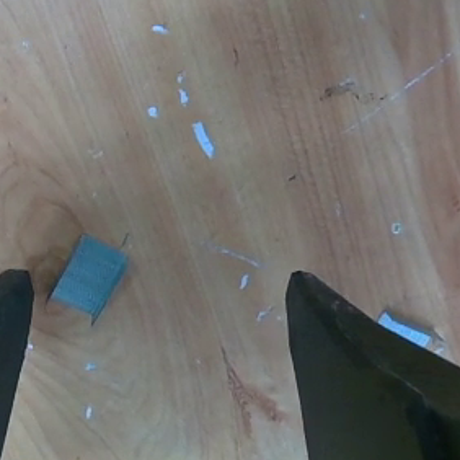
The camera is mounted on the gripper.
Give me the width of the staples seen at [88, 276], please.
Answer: 13 millimeters
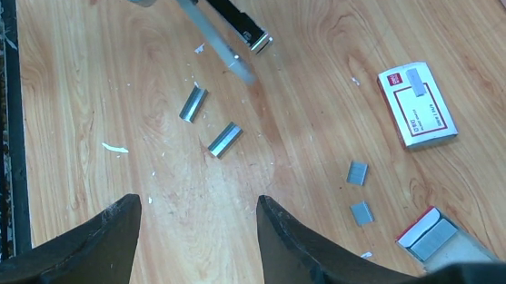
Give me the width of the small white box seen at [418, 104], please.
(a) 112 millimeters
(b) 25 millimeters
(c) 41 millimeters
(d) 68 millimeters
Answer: (c)
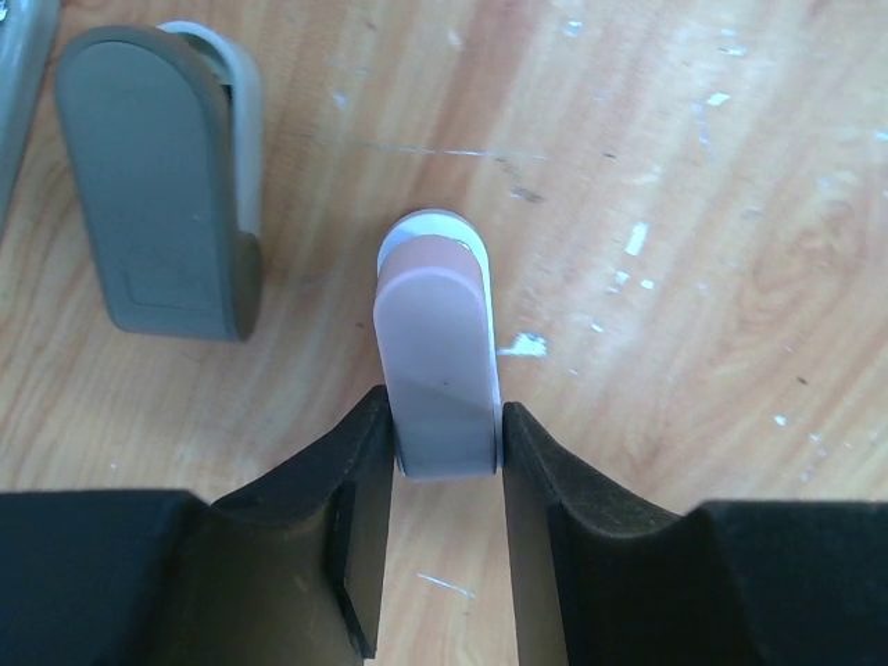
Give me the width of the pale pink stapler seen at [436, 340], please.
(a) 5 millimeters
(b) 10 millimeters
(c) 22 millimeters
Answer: (c)
